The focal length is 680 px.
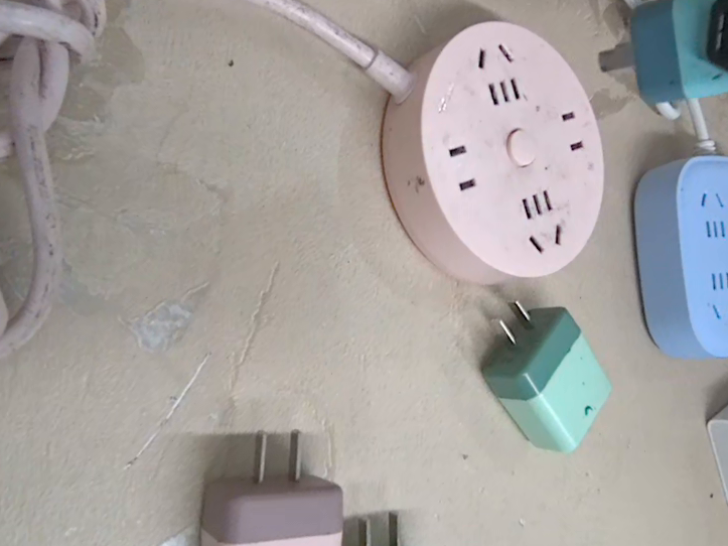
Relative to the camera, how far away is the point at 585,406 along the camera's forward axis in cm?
28.3

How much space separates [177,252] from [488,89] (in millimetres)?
135

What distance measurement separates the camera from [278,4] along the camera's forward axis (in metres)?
0.241

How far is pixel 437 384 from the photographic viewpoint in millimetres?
279

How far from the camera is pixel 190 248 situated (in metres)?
0.235

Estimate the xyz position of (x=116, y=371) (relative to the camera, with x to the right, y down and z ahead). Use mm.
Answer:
(-78, 29, 220)

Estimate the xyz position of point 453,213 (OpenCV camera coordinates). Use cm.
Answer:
(3.4, -2.1, 25.5)

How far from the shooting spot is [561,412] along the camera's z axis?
276 millimetres

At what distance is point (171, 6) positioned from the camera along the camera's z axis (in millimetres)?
240

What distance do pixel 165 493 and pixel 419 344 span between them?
10.8 centimetres

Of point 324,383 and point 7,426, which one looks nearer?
point 7,426

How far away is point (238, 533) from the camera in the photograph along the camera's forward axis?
8.11 inches

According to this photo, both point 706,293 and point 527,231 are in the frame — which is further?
point 706,293

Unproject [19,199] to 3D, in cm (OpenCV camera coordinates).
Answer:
(-10.3, -2.1, 21.1)

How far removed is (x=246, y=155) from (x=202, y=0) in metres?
0.054

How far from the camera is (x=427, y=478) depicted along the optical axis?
0.272 meters

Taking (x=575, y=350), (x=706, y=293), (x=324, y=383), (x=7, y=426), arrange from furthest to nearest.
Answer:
(x=706, y=293)
(x=575, y=350)
(x=324, y=383)
(x=7, y=426)

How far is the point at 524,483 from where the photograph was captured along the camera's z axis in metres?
0.297

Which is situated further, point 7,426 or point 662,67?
point 7,426

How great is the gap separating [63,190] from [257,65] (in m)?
0.080

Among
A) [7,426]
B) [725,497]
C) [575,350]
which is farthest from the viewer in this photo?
[725,497]

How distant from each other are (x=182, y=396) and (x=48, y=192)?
0.250 feet

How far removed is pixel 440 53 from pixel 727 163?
18.9 centimetres
